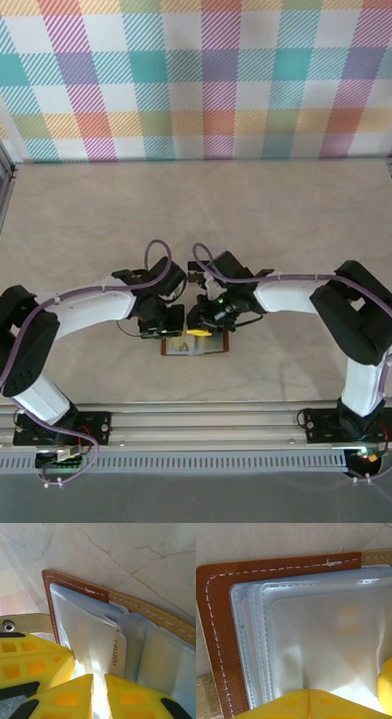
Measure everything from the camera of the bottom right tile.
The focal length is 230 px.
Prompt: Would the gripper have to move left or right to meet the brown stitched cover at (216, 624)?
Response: Left.

